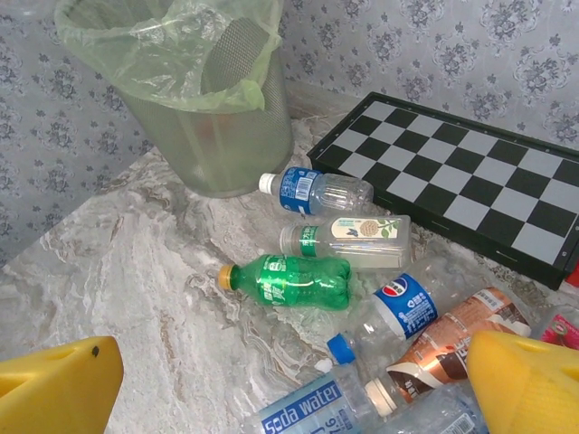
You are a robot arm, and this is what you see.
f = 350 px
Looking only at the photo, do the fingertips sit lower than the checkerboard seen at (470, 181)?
yes
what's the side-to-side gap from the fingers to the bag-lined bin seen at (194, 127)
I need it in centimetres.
left: 12.3
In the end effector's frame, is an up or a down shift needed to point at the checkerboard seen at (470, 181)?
down
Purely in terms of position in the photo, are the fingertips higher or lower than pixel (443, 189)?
lower
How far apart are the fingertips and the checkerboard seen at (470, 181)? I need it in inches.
17.1
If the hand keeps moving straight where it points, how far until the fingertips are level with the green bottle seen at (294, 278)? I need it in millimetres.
261
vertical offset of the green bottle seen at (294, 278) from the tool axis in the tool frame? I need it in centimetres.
down: 16.0
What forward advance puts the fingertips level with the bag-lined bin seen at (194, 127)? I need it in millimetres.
387
